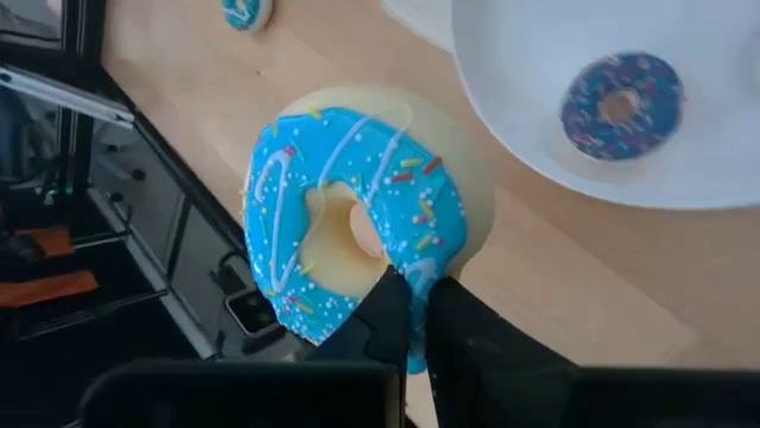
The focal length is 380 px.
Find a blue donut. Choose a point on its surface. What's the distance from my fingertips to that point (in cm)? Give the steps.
Where the fingertips would meet: pixel (416, 278), depth ≈ 10.9 cm
Blue donut: pixel (637, 76), depth ≈ 16.1 cm
Ahead = object depth - fingertip depth = 16.1 - 10.9 = 5.2 cm
Right of the fingertips ≈ 9.9 cm
Down from the fingertips ≈ -7.6 cm
Straight-line distance = √(ahead² + right² + down²) = √(5.2² + 9.9² + (-7.6)²) = 13.5 cm
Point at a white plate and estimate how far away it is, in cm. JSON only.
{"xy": [529, 42], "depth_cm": 19.8}
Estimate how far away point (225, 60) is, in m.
0.353
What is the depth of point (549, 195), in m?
0.211
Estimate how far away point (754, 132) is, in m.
0.143
